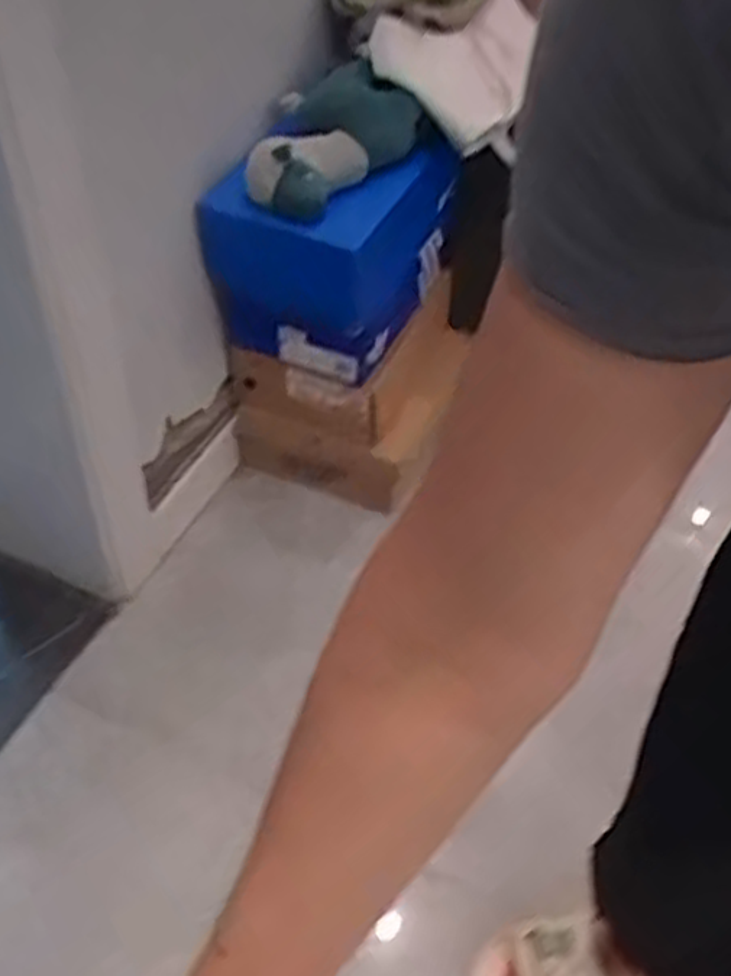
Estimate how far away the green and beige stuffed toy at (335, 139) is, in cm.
117.5
